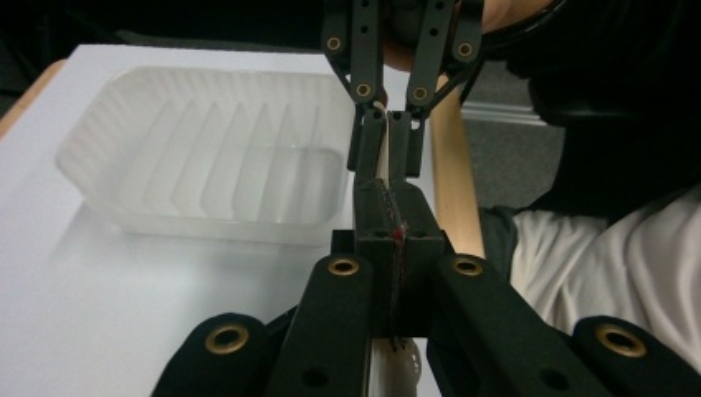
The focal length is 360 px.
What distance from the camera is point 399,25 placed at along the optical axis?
0.168 m

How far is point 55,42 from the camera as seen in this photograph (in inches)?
50.95

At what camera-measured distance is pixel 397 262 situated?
0.078 meters

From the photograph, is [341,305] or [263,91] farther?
[263,91]

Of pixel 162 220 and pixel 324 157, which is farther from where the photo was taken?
pixel 324 157

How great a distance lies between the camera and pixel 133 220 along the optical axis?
0.311m

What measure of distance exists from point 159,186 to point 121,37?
1.333 metres

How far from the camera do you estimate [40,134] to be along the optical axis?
1.372 ft

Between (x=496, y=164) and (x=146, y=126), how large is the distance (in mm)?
1094

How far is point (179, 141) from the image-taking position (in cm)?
33.8

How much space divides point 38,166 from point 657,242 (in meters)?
0.623

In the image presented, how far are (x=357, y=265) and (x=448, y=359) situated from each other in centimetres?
2.5

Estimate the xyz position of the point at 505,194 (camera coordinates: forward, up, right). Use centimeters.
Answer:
(113.8, 1.4, 49.1)

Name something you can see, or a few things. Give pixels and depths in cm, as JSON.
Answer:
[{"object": "tray", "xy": [205, 149], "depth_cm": 34.7}]

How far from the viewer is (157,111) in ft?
1.201

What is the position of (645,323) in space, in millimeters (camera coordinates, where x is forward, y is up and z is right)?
(294, -103, 244)

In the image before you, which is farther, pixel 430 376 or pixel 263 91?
pixel 263 91

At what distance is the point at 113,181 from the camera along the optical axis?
0.322m
